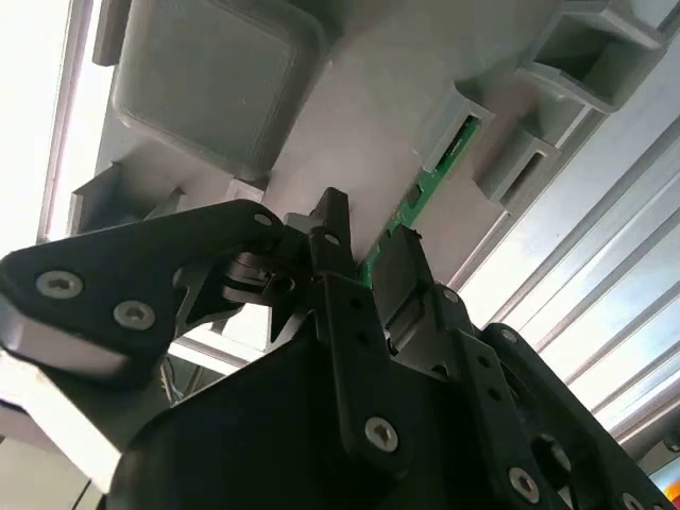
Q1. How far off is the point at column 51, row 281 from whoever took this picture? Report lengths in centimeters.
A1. 6.9 centimeters

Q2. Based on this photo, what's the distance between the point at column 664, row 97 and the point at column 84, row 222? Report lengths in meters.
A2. 0.286 meters

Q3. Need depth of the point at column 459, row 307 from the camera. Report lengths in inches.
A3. 4.8 inches

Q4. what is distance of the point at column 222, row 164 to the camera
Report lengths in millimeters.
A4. 75 millimeters

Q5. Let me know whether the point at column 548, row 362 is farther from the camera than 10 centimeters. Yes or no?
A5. Yes

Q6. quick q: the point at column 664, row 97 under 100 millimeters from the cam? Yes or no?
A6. No

